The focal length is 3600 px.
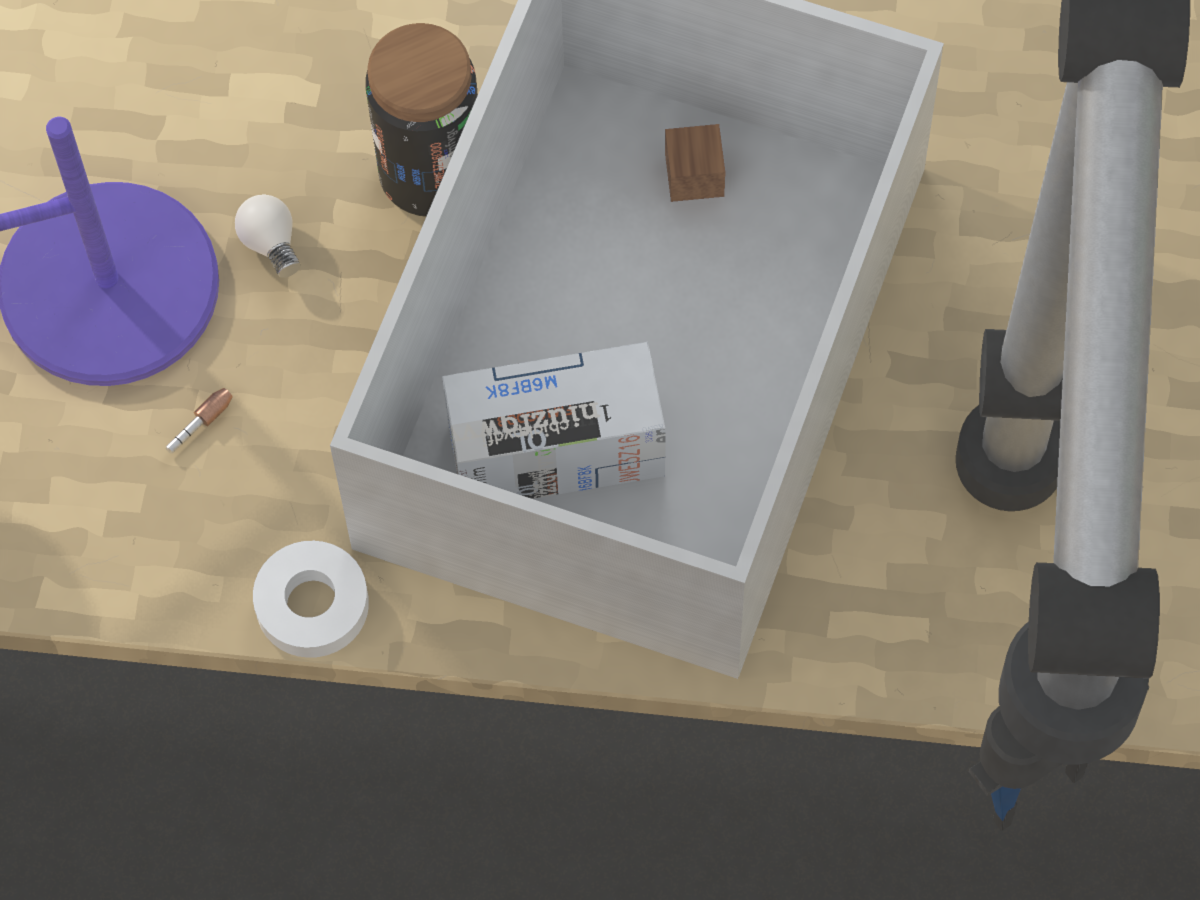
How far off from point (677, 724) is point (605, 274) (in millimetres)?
890

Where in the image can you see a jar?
[417, 109]

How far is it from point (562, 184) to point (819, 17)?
23.6cm

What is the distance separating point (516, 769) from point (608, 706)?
89.9 centimetres

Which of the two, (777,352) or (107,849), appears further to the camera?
(107,849)

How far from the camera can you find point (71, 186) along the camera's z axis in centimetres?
221.3

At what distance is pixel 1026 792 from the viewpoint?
314.3 centimetres

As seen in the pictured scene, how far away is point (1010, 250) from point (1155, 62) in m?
0.649

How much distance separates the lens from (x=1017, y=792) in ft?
6.280

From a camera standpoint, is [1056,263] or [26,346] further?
[26,346]

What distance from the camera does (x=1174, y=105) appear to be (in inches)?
94.72

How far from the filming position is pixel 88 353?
2.330m

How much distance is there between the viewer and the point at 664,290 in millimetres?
2354

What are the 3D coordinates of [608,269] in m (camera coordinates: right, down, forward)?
(0.006, -0.118, 2.361)

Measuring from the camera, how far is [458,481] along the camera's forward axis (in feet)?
6.966

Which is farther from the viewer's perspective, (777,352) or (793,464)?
(777,352)

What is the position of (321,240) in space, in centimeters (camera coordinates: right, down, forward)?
(-18.4, -13.8, 237.5)

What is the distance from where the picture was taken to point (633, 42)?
7.731 feet
